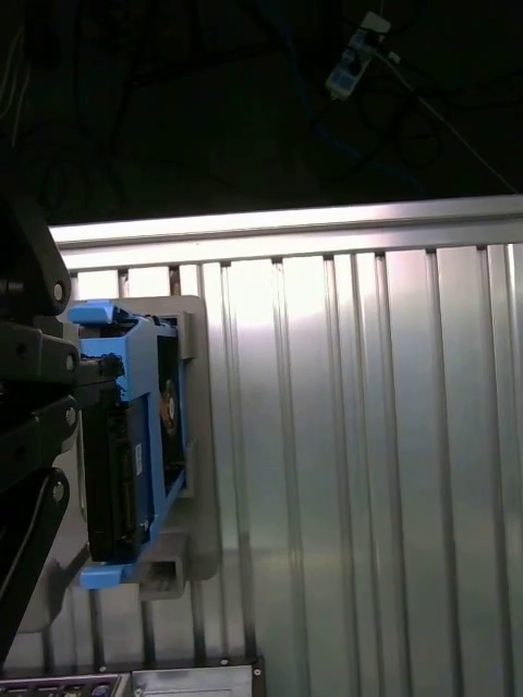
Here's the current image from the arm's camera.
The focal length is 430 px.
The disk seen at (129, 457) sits 7.2 in from the camera.
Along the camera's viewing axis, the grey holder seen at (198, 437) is 12.9 in out.
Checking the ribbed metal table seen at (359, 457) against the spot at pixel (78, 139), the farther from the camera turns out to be the spot at pixel (78, 139).
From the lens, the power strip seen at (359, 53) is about 43.1 in away.
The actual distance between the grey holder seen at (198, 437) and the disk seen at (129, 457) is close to 5.8 in.
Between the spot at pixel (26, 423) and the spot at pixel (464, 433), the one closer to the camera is the spot at pixel (26, 423).
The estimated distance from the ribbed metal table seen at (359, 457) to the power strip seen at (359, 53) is 45.3 in.
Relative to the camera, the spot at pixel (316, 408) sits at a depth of 13.0 in.
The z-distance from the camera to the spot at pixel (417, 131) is 44.9 in.
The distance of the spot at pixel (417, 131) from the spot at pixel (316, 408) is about 43.0 in.
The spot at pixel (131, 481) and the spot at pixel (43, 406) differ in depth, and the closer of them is the spot at pixel (43, 406).
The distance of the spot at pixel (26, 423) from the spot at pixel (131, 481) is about 4.0 in.
